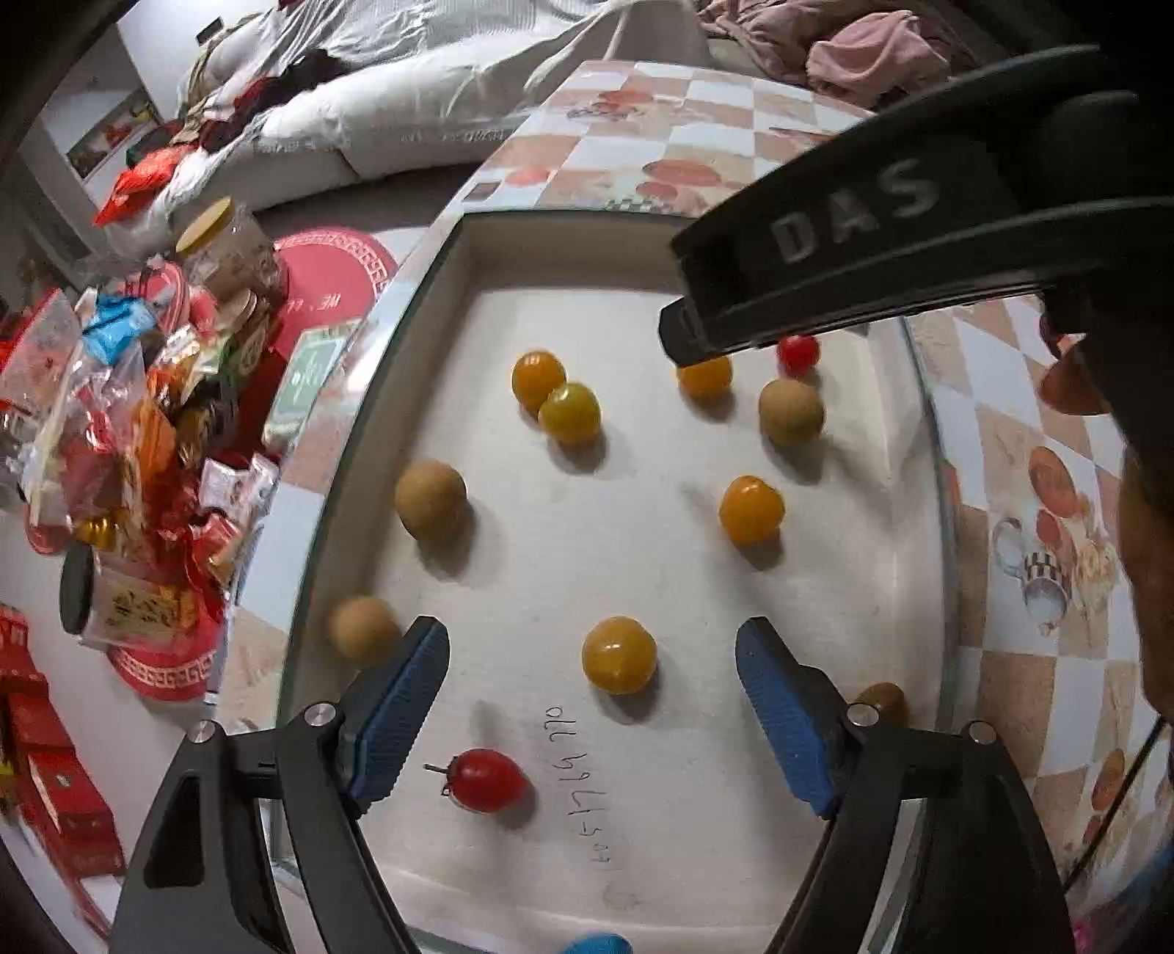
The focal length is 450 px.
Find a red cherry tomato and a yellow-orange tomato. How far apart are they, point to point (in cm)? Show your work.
Red cherry tomato: at (486, 780), depth ~ 11.1 cm
Yellow-orange tomato: at (618, 655), depth ~ 12.4 cm
Offset across the image ~ 5.3 cm
Depth offset = 12.4 - 11.1 = 1.3 cm
Total distance = sqrt(offset across the image**2 + depth offset**2) = sqrt(5.3**2 + 1.3**2) = 5.5 cm
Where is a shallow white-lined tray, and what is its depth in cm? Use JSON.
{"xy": [353, 470], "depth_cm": 14.4}
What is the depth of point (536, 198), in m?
0.236
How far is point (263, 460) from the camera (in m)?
0.346
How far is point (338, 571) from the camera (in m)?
0.141
